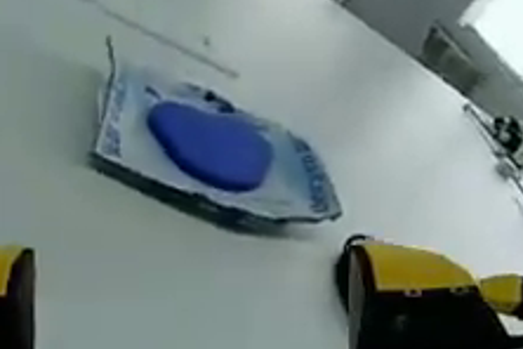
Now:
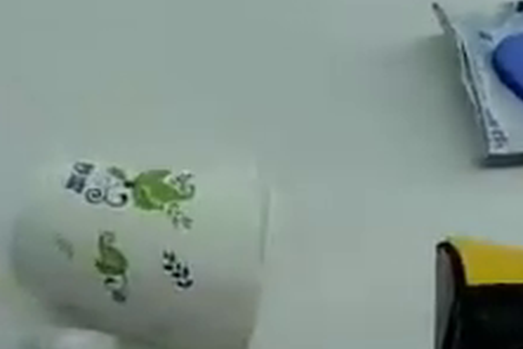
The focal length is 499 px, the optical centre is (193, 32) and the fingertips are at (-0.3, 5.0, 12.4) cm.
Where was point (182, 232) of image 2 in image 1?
out of view
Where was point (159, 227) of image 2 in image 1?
out of view
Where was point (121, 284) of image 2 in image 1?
out of view
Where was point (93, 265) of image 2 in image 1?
out of view
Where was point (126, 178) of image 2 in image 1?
out of view
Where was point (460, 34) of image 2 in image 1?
[122, 73]
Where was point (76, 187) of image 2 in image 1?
out of view
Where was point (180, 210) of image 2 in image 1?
out of view
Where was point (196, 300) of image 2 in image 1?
out of view
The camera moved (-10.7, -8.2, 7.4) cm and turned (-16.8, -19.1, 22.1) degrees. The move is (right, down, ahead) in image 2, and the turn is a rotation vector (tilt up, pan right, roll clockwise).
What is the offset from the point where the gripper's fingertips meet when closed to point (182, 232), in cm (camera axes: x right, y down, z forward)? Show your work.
Match in image 1: out of view, so can't triangulate
Depth ≈ 14.0 cm
Right of the camera ≈ -0.3 cm
Down from the camera ≈ 6.0 cm
From the fingertips = (right, down, depth) − fingertips = (-0.3, 6.0, 14.0) − (-0.3, 5.0, 12.4) = (0.0, 1.0, 1.6) cm
Between the fingers? no
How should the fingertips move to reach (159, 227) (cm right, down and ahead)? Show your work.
Match in image 1: out of view, so can't triangulate
Depth ≈ 14.1 cm
Right of the camera ≈ -1.0 cm
Down from the camera ≈ 5.8 cm
From the fingertips = (right, down, depth) − fingertips = (-1.0, 5.8, 14.1) − (-0.3, 5.0, 12.4) = (-0.7, 0.8, 1.7) cm
Between the fingers? no
